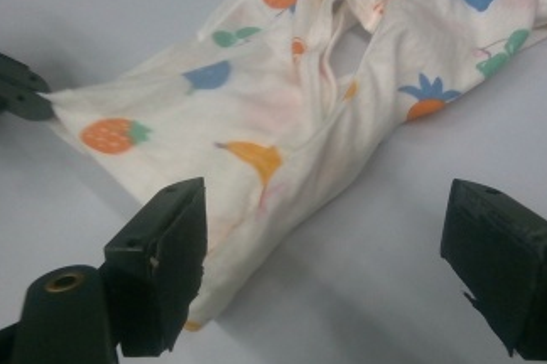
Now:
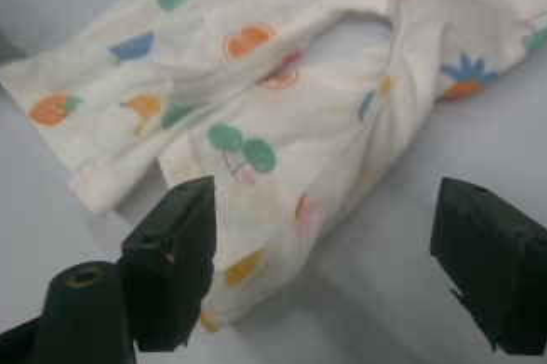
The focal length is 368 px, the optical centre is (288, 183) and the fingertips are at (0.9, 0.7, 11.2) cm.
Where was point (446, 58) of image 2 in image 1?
[406, 78]
